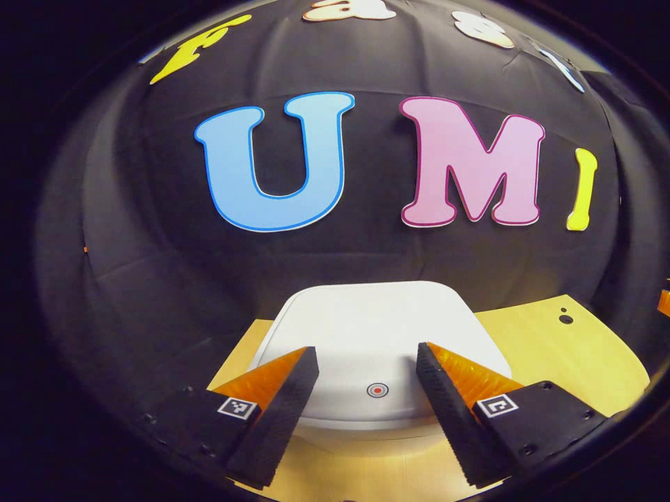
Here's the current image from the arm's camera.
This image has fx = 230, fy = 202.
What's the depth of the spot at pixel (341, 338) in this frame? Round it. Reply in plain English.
About 8 in from the camera.
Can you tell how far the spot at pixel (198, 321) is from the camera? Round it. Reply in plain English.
25 in.
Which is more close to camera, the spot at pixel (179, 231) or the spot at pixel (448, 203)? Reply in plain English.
the spot at pixel (448, 203)
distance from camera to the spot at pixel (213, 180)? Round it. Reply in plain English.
Somewhere near 16 in.
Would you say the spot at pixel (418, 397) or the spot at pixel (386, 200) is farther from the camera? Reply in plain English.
My answer is the spot at pixel (386, 200).
